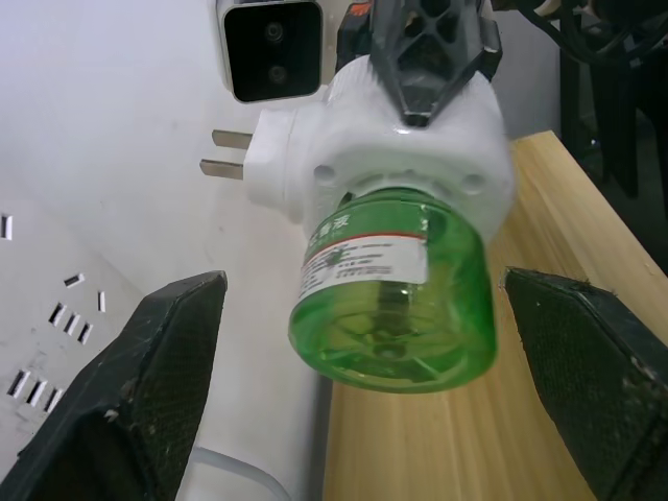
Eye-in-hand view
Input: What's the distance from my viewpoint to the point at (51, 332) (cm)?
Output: About 13.9 cm.
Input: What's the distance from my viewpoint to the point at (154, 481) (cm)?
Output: About 6.4 cm.
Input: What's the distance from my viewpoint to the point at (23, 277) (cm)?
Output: About 13.4 cm.
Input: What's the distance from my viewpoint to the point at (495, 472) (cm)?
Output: About 28.0 cm.
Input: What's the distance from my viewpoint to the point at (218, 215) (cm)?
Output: About 30.6 cm.
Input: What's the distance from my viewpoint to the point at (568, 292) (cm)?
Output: About 7.8 cm.
